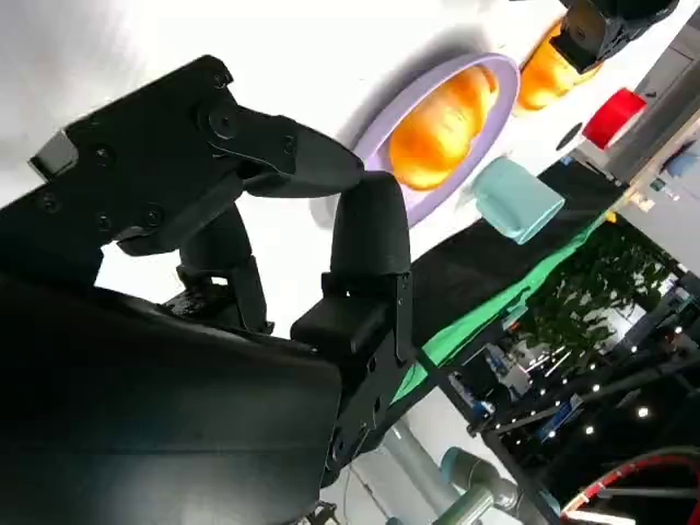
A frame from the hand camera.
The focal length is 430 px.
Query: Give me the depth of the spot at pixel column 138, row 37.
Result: 15.8 cm
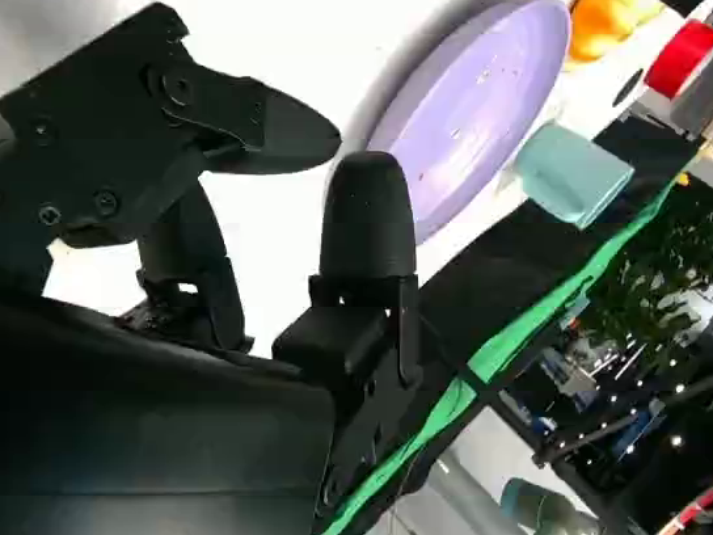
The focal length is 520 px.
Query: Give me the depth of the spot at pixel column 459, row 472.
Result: 161.6 cm
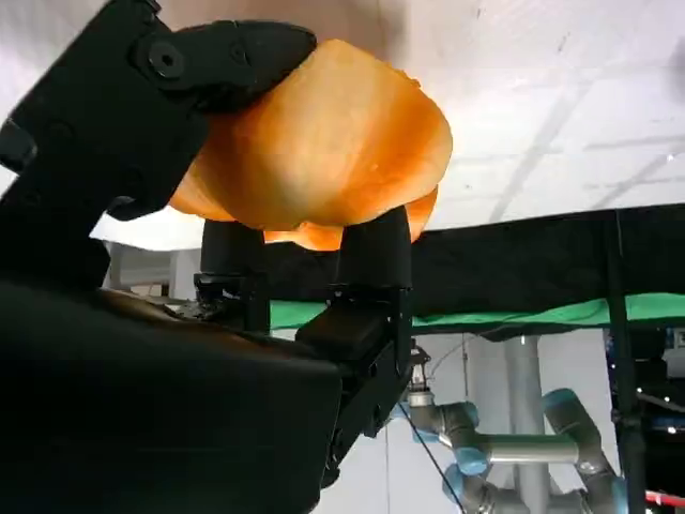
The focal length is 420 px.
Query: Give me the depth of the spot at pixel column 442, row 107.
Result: 20.1 cm
